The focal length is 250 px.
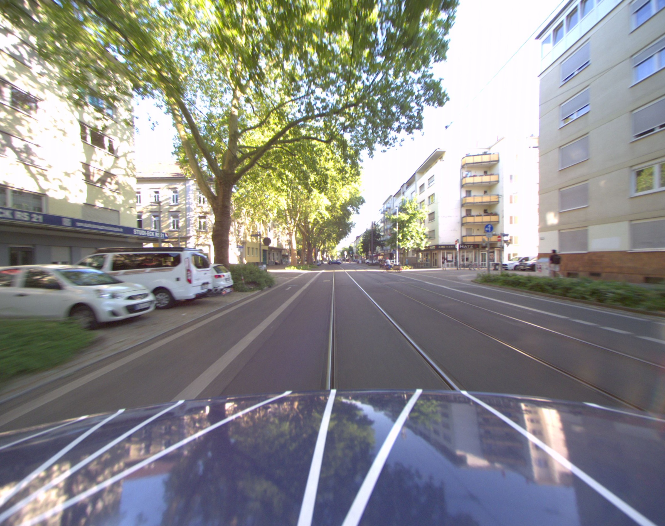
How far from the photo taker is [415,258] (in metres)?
47.4

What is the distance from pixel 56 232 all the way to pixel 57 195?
356 centimetres

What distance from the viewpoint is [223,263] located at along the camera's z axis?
46.3 ft

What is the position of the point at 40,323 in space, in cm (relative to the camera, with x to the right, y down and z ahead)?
(-646, 133, 565)

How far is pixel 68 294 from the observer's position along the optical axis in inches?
227

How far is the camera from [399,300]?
9.94 m

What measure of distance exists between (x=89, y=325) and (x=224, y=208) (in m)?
9.49

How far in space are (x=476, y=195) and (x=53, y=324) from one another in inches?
1658

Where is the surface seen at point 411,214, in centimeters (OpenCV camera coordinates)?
(1133, -686, 3579)

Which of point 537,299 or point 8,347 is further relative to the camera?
point 537,299

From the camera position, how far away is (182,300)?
8.37 metres

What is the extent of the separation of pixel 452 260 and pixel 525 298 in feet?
89.6

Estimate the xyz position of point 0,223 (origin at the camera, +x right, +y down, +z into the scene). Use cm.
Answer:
(-1692, -200, 1303)

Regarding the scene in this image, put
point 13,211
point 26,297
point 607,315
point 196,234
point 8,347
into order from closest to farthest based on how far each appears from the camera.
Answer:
point 8,347, point 26,297, point 607,315, point 13,211, point 196,234

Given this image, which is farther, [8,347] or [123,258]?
[123,258]

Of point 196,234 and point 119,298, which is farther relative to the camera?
point 196,234

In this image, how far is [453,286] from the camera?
14.8 m

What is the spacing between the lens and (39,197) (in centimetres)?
1490

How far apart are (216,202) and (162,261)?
682 cm

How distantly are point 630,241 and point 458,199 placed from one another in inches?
980

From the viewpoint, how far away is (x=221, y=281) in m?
11.2

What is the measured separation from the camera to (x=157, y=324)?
7093 mm

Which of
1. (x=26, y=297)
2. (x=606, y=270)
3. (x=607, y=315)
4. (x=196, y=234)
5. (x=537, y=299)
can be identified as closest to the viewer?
(x=26, y=297)
